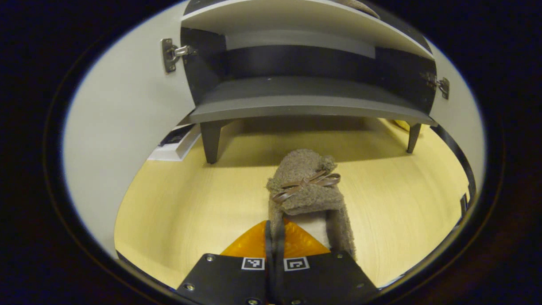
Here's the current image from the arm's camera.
Q1. What's the camera depth reading for the pale wooden floor located at column 185, row 213?
A1. about 0.192 meters

Q2. depth from camera for point column 201, row 176
A2. about 0.255 meters

Q3. Tell me the distance between the camera and point column 287, row 59.
A3. about 0.302 meters

Q4. Which sits closer to the camera, point column 304, row 249 or point column 260, row 156, in this frame?
A4. point column 304, row 249

Q5. Check whether the distance from the camera to point column 371, row 163 is below 0.14 meters.
A5. no

Q6. i need the depth for point column 181, row 160
A6. about 0.296 meters

Q7. please estimate depth for point column 168, row 164
A7. about 0.291 meters

